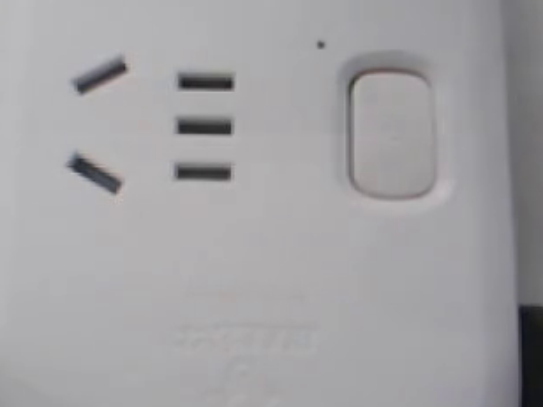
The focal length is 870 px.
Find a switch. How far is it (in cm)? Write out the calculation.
Position in the image: (392, 133)
Endpoints: (393, 71), (393, 199)
Size in pixels = 199 - 71 = 128 px
Physical size ≈ 1.7 cm
Depth = focal length · physical size / size in pixels = 870 · 1.7 / 128 = 11.6 cm
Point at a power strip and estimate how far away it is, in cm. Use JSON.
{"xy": [237, 236], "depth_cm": 10.7}
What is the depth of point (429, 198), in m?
0.110
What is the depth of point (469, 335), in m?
0.105
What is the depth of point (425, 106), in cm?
11.3
